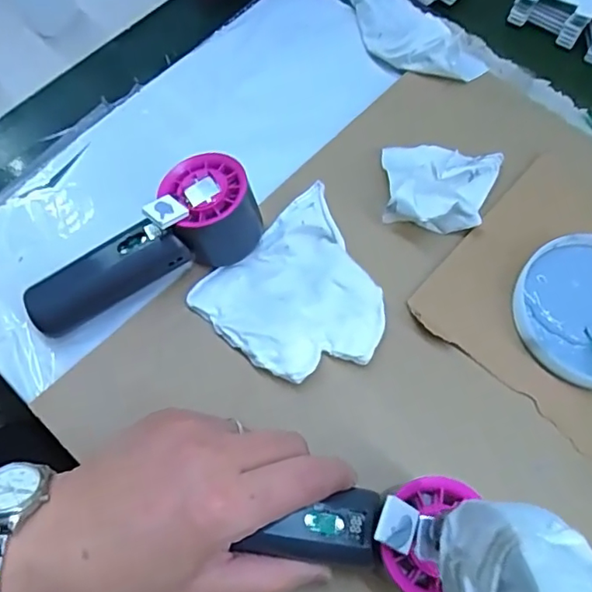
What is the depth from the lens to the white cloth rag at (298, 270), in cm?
36.0
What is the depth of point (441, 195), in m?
0.372
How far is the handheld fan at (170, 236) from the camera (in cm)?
35.7
